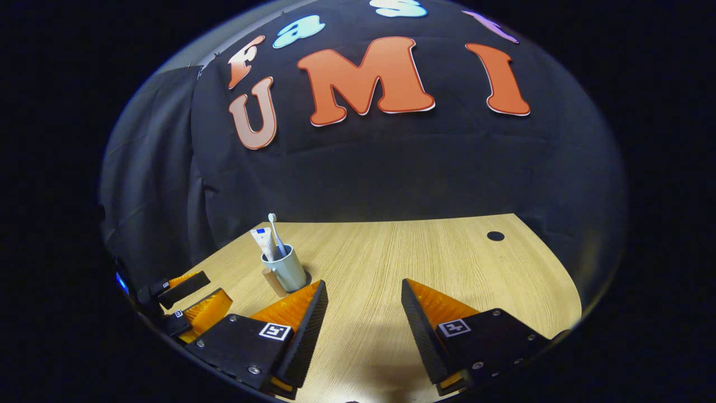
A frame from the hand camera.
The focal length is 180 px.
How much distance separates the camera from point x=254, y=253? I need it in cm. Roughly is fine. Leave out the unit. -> 51
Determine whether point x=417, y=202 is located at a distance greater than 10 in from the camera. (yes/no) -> Yes
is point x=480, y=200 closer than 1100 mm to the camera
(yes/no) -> Yes
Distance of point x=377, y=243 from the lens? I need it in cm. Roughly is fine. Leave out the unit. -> 48
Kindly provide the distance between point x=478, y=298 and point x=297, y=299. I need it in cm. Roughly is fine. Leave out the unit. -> 30
